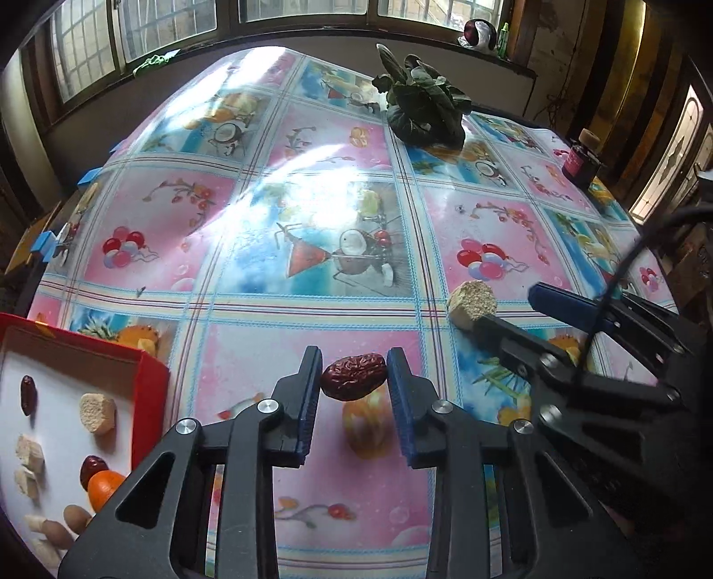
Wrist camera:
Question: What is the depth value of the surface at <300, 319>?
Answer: roughly 158 mm

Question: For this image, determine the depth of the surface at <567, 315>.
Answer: roughly 124 mm

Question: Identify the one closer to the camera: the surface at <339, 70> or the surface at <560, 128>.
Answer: the surface at <339, 70>

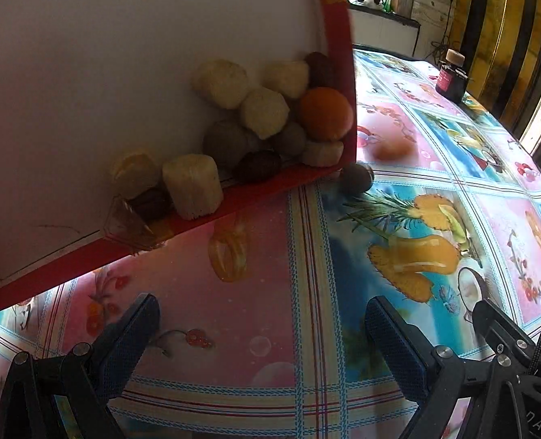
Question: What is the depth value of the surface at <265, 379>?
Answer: roughly 91 mm

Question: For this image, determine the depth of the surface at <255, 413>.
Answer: roughly 81 mm

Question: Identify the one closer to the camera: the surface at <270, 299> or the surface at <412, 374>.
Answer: the surface at <412, 374>

